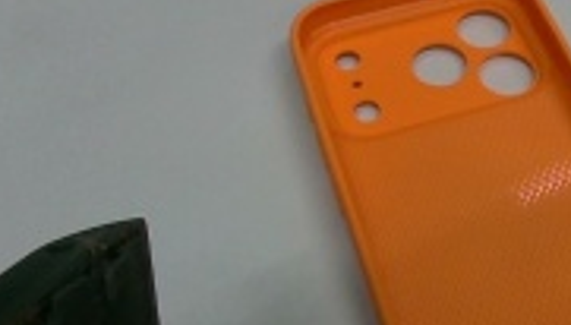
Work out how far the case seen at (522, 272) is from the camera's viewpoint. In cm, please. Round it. approximately 16cm
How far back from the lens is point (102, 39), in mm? approximately 236mm
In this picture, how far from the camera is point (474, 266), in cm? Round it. approximately 17cm
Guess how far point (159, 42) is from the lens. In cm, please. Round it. approximately 23cm
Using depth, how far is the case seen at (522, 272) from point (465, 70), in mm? approximately 68mm
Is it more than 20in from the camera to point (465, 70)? nope
